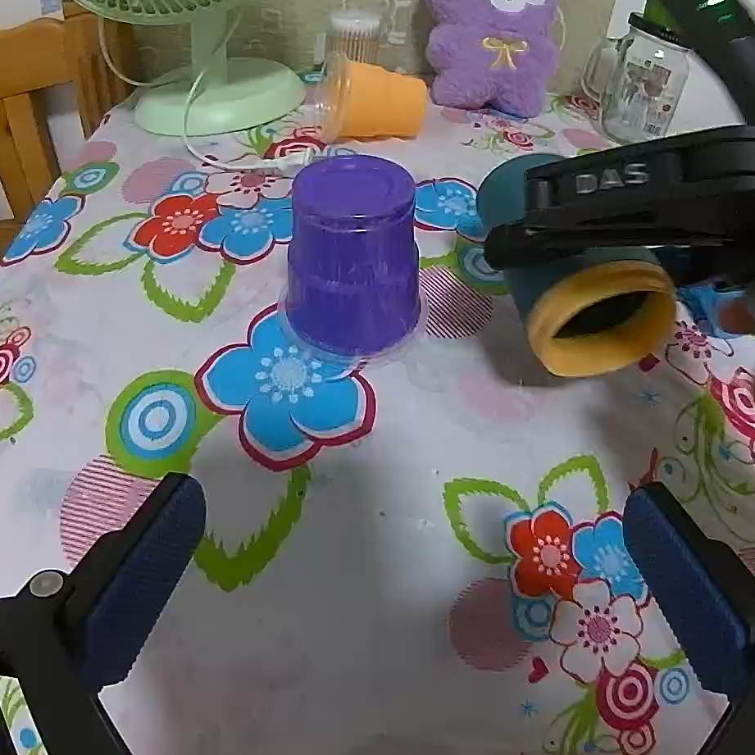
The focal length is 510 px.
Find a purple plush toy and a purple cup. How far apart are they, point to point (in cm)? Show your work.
Purple plush toy: at (493, 15), depth ≈ 40.3 cm
Purple cup: at (352, 258), depth ≈ 20.2 cm
Gap across the image ≈ 28.8 cm
Depth gap = 40.3 - 20.2 = 20.1 cm
Straight-line distance = sqrt(gap across the image^2 + depth gap^2) = sqrt(28.8^2 + 20.1^2) = 35.1 cm
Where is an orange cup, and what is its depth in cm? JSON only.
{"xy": [376, 98], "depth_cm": 35.8}
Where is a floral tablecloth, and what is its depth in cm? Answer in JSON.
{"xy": [324, 580], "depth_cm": 17.0}
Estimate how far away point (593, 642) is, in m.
0.160
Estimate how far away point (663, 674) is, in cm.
15.0
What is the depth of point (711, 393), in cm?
25.3
